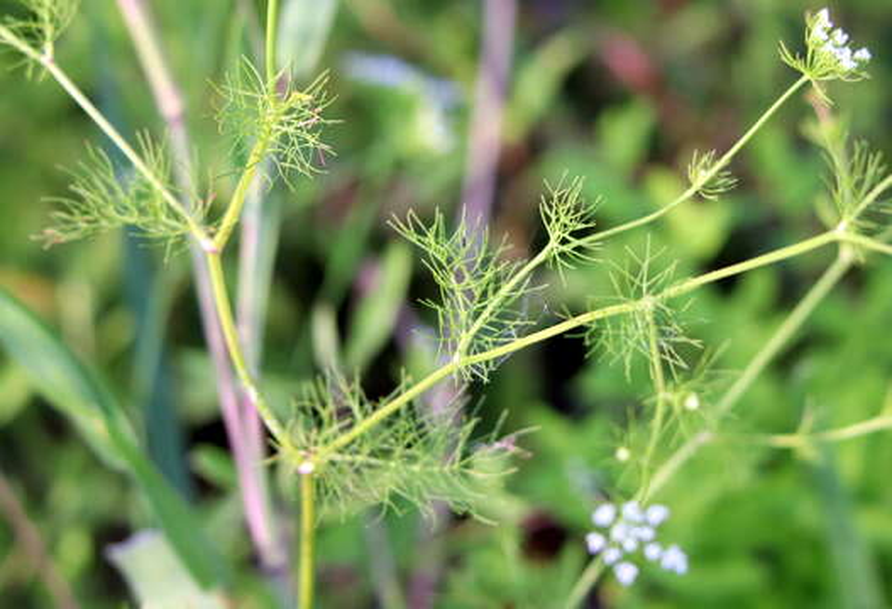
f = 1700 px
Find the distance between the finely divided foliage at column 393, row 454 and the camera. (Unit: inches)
13.6 inches.
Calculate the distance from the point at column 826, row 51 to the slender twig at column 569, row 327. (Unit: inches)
2.6 inches.
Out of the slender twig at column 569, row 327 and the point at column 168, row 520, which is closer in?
The slender twig at column 569, row 327.
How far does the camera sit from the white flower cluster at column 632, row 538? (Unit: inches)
12.9 inches.
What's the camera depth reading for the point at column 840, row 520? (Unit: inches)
16.6 inches.
